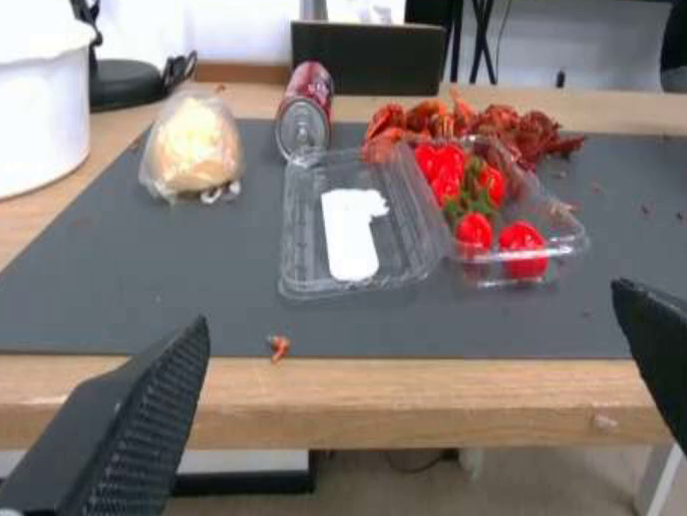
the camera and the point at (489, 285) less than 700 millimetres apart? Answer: Yep.
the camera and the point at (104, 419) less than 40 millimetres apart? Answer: Nope.
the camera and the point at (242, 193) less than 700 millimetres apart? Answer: Yep.
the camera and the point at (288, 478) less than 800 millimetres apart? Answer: Nope.
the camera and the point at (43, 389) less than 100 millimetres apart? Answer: Nope.
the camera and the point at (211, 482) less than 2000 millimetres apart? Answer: Yep.
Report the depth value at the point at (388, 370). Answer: Around 264 millimetres.
